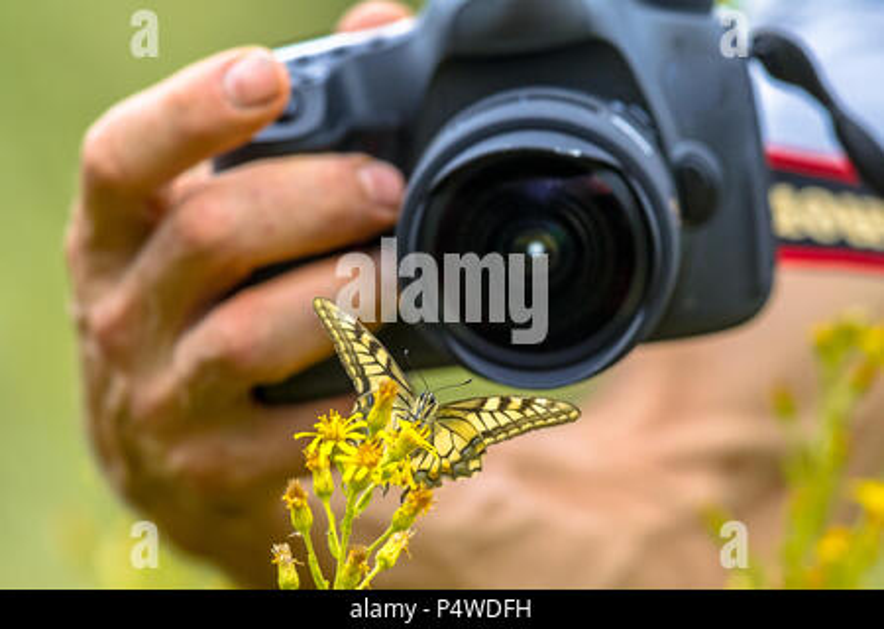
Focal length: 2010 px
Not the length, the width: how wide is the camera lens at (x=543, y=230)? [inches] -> 3 in, roughly.
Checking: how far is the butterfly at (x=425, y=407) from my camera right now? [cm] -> I'd estimate 42 cm.
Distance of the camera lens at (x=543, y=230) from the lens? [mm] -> Looks like 585 mm.
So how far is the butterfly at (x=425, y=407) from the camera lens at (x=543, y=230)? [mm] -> Roughly 171 mm.
